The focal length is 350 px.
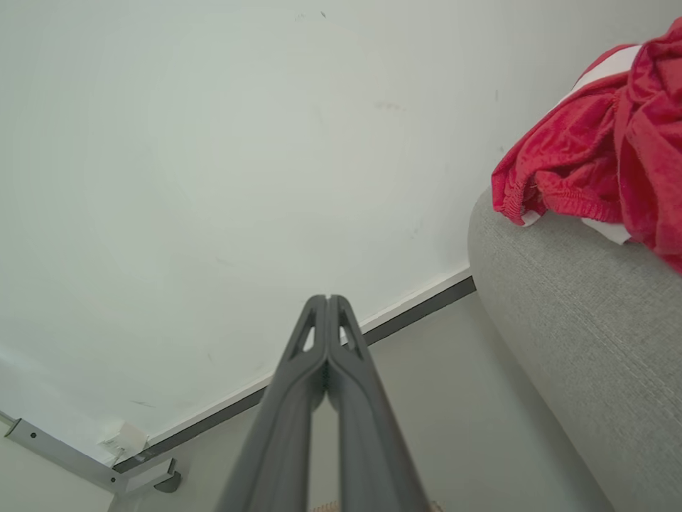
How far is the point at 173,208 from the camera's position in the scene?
0.641 m

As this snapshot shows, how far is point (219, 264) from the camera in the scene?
70.0 centimetres

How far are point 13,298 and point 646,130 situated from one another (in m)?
1.032

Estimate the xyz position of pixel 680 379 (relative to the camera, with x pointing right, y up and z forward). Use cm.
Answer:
(18.2, -6.5, 17.6)

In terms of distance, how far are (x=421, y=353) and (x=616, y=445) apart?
1.722 feet

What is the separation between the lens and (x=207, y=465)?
0.822 meters

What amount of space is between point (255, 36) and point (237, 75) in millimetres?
60

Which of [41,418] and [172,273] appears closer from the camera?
[172,273]

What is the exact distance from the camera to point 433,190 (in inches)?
25.93

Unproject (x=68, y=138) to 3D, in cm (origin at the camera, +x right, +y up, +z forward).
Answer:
(-46.1, 20.0, 57.5)

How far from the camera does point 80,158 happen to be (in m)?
0.591

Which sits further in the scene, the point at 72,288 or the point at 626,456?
the point at 72,288

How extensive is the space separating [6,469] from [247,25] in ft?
3.209

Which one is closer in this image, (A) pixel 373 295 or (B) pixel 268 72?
(B) pixel 268 72

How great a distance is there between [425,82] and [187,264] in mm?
550

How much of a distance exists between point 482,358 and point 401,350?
0.603ft

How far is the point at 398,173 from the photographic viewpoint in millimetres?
640

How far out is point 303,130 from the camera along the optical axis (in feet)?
1.954

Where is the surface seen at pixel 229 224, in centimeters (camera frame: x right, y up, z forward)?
(-21.4, 6.0, 66.3)

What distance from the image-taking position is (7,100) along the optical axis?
0.540 metres

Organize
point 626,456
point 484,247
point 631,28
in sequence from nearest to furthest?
1. point 626,456
2. point 484,247
3. point 631,28

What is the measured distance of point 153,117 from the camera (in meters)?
0.571

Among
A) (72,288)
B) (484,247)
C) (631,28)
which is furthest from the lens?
(72,288)
